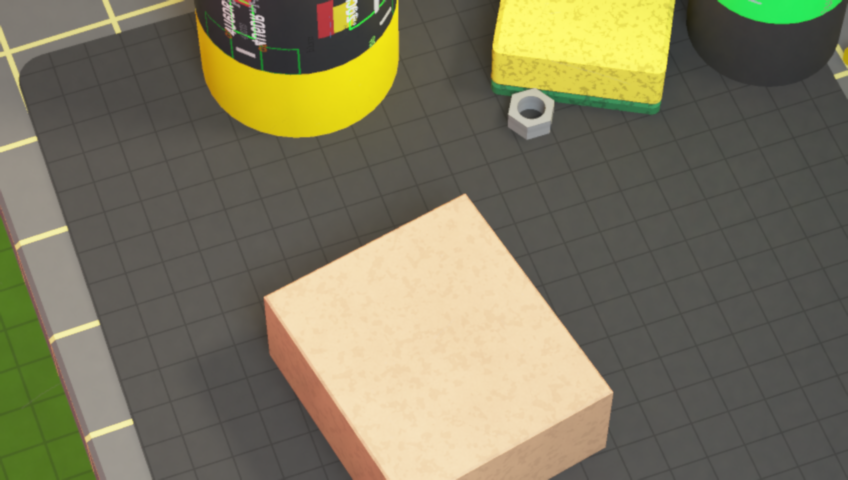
What distance is the nut at 535,103 from the camera at?
A. 9.1 inches
B. 14.4 inches
C. 22.9 inches
D. 36.3 inches
D.
Does the box at 437,359 sit beyond the 15 inches mark from the camera?
A. Yes
B. No
A.
From the camera, how far is point 49,385?
A. 214.1 inches
B. 72.9 inches
C. 124.9 inches
D. 42.6 inches
B.
Could you estimate how much farther point 46,390 is from the camera than point 380,327?
A. 28.2 inches
B. 40.3 inches
B.
